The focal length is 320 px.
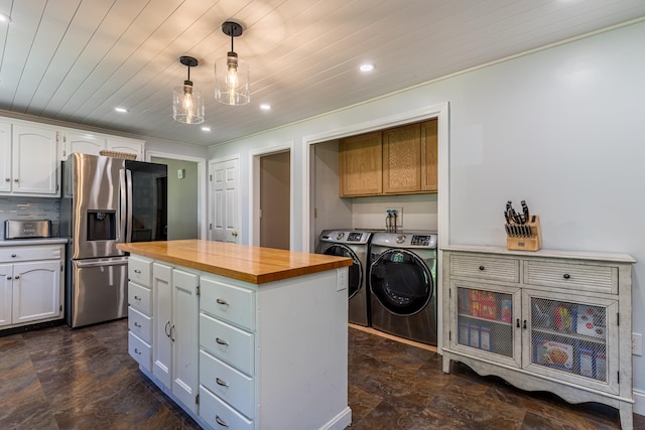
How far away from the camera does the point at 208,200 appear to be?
17.2ft

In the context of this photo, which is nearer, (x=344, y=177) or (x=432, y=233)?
(x=432, y=233)

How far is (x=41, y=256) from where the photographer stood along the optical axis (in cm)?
330

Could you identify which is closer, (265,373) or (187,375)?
(265,373)

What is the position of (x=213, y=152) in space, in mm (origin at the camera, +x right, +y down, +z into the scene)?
(-1768, -1010, 5191)

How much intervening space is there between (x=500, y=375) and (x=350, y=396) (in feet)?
3.31

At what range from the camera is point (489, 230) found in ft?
8.02

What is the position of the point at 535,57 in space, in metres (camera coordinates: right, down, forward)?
(1.48, -1.09, 2.23)

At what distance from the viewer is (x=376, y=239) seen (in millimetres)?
3320

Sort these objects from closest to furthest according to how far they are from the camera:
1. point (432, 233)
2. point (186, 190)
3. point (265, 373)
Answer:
1. point (265, 373)
2. point (432, 233)
3. point (186, 190)

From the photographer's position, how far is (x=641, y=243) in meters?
1.91

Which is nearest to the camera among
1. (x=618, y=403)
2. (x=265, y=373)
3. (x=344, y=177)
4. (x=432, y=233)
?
(x=265, y=373)

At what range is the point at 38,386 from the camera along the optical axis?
7.20 ft

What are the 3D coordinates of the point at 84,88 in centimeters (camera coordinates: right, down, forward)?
(-210, -112, 282)

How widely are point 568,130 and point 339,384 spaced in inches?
85.5

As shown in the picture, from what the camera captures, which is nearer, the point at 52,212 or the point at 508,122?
the point at 508,122

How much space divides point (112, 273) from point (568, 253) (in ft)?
13.7

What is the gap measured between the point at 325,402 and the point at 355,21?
2098mm

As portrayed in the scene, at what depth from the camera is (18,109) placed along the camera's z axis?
3404 mm

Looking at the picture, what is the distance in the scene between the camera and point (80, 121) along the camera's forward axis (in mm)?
3857

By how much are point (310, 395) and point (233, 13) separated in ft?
6.70

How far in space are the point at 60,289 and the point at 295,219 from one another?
261cm

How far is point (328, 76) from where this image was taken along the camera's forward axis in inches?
102
